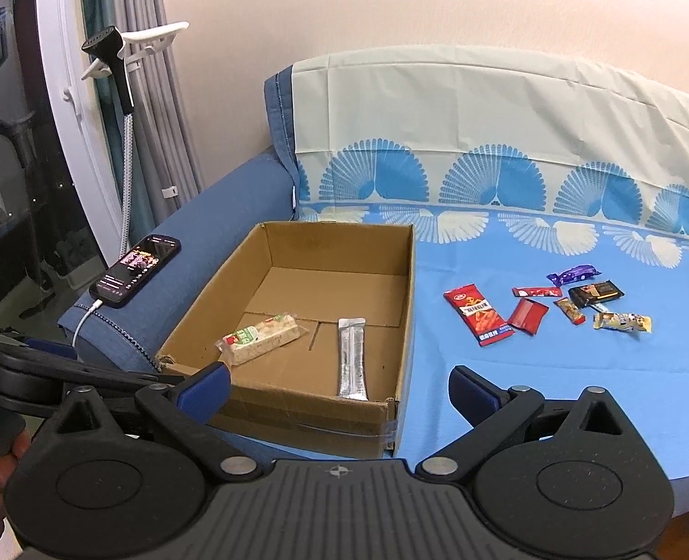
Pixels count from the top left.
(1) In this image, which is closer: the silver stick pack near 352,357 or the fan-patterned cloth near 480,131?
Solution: silver stick pack
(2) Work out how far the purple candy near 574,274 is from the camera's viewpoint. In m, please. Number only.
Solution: 0.568
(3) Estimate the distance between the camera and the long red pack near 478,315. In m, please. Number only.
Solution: 0.539
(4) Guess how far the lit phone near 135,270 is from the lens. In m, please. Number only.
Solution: 0.439
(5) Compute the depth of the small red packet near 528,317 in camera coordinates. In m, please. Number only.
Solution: 0.518
